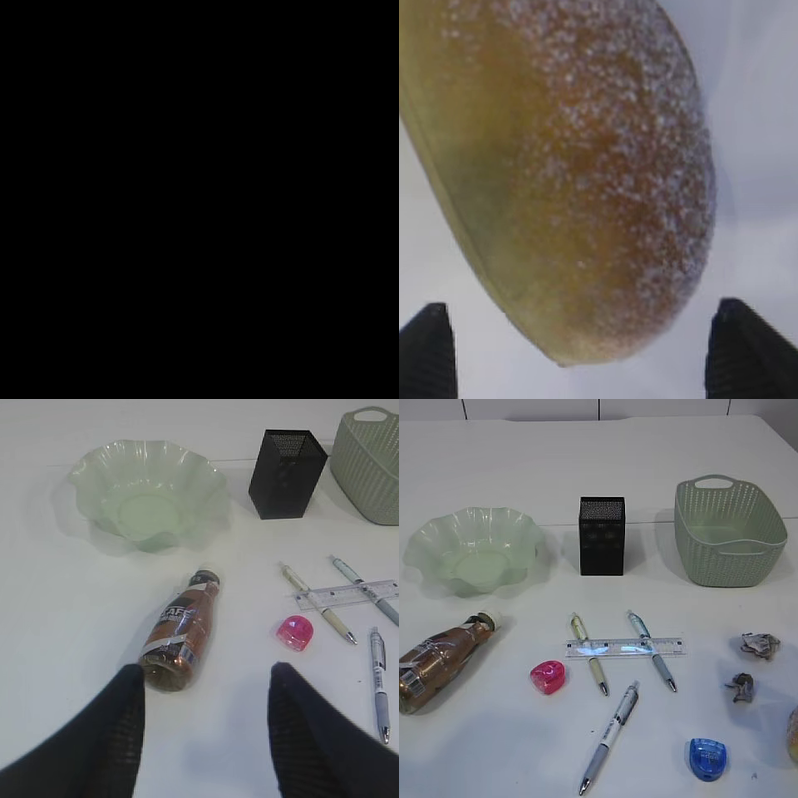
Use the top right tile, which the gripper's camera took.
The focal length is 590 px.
[request] my fingertips and the bread at <558, 157>, less than 3.5 inches apart?
[reply] Yes
